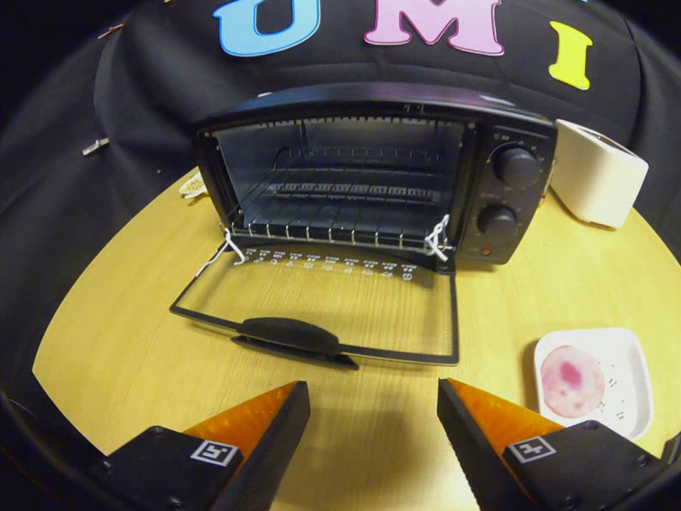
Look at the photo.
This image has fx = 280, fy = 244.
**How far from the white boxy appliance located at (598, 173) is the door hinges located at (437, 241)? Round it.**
33 cm

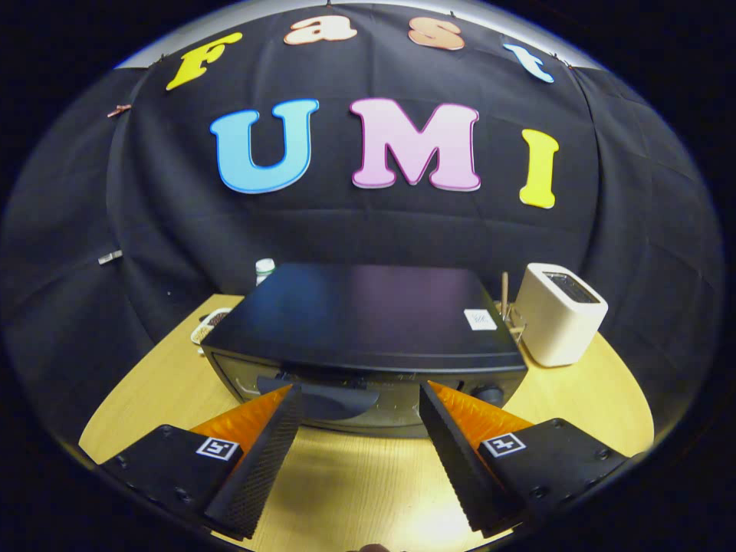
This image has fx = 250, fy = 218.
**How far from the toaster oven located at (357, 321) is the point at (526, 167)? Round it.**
78 cm

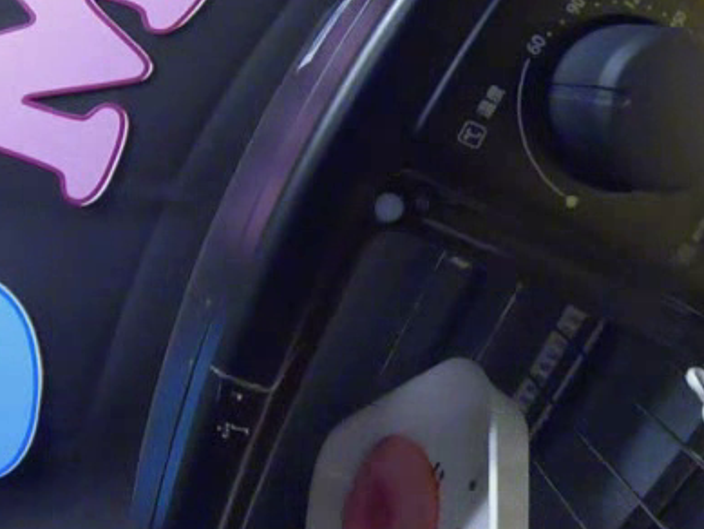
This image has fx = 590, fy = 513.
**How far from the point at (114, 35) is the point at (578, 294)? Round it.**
66 cm

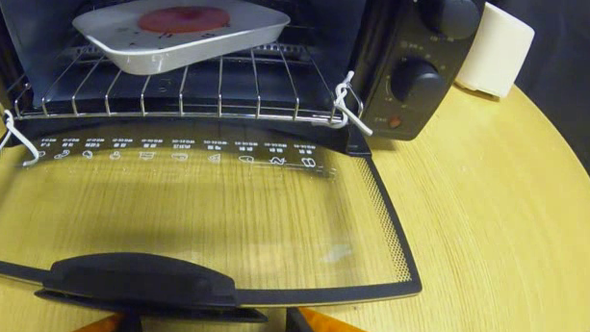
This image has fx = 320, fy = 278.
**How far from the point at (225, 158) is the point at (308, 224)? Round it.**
8 cm

